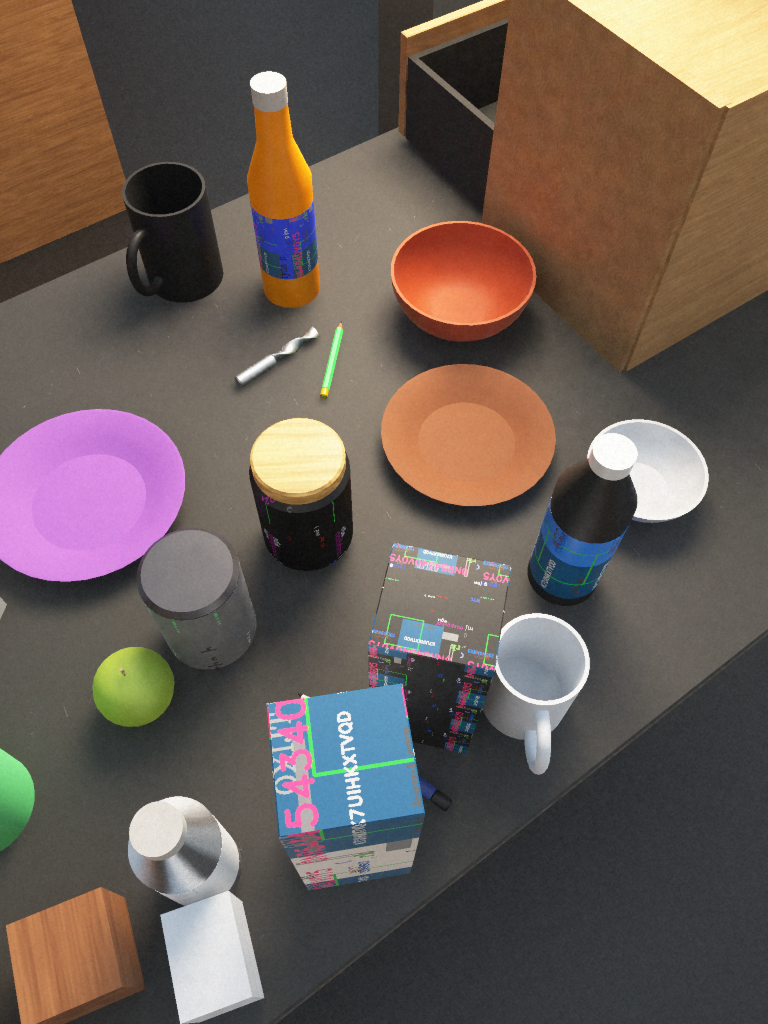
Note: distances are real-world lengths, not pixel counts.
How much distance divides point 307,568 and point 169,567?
143mm

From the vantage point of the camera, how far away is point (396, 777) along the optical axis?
16.97 inches

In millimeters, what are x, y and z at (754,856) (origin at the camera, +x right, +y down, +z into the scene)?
(624, 580, 1420)

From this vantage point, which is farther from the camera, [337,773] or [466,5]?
[466,5]

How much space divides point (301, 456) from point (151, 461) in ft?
0.659

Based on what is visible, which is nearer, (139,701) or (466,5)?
(139,701)

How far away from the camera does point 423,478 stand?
763 millimetres

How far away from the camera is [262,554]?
737 millimetres

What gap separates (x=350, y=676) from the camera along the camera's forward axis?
682 millimetres

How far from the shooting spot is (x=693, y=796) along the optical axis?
4.819 ft

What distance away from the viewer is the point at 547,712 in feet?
1.943

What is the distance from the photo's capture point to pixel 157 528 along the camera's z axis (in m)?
0.730

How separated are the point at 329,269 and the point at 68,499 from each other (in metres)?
0.372

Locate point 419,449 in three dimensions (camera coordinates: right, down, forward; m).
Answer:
(0.033, -0.059, 0.790)

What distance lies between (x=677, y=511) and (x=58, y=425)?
567 millimetres

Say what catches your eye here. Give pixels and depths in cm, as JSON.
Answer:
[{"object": "mug", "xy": [535, 673], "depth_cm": 68.0}, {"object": "cube", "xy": [74, 958], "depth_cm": 52.5}]

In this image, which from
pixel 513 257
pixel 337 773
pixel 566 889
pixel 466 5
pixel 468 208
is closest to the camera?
pixel 337 773

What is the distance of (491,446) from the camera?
2.601ft
